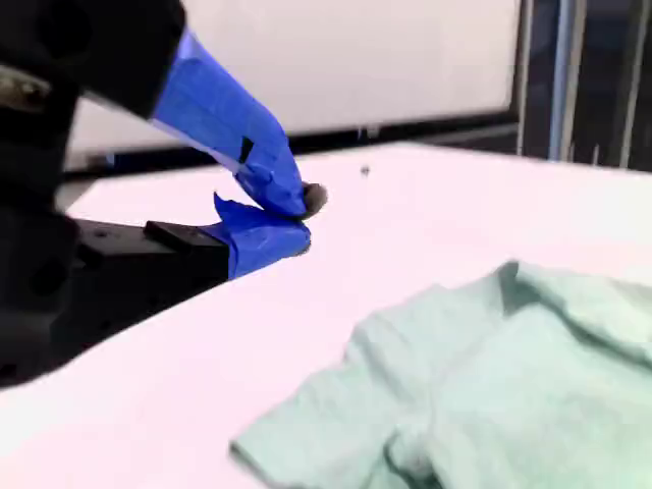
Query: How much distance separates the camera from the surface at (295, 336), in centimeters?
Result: 20.9 centimeters.
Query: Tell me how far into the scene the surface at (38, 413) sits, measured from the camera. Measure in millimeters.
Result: 173 millimeters.
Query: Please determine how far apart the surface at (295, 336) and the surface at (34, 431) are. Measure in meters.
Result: 0.103 meters.
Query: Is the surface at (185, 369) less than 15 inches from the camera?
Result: Yes.
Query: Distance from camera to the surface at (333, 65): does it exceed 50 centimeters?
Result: Yes.
